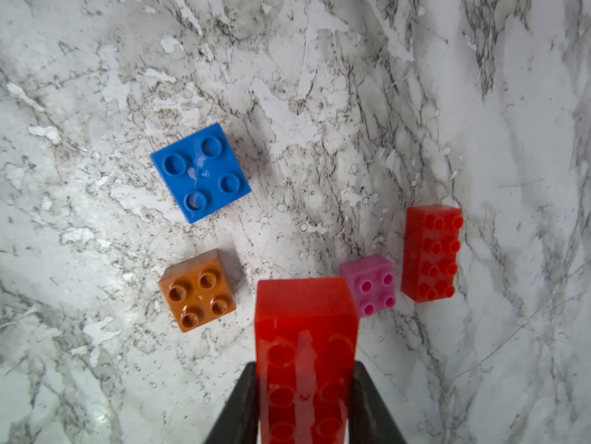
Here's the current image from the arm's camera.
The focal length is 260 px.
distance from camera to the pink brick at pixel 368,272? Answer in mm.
Its depth is about 173 mm.
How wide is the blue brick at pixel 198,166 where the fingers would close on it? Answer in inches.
Around 1.2 in, I'd say.
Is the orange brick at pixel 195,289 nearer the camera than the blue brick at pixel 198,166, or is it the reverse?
Should be the blue brick.
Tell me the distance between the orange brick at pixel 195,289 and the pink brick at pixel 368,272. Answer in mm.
Roughly 105 mm.
